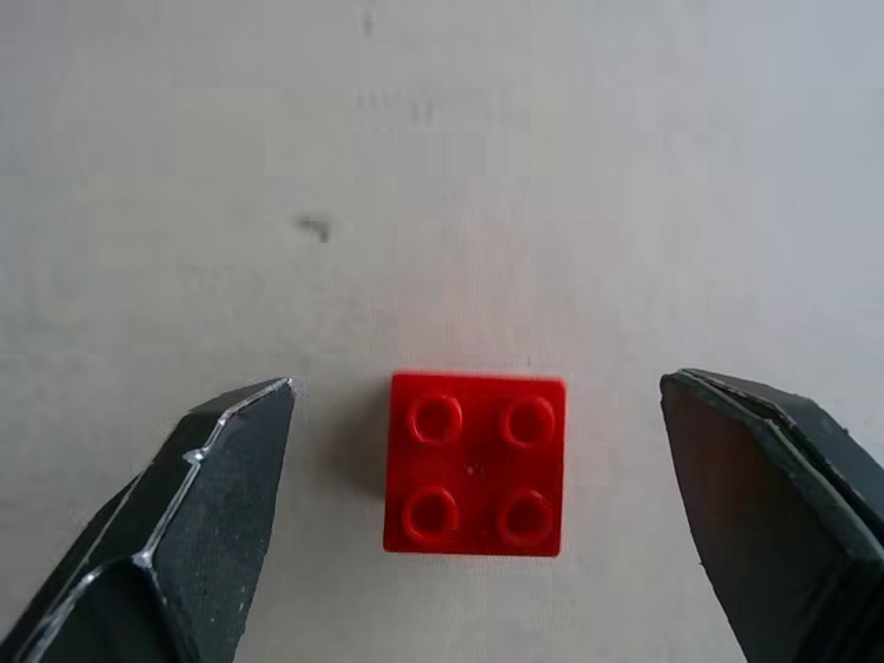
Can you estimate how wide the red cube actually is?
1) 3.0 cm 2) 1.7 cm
1
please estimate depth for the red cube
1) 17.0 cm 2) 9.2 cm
2
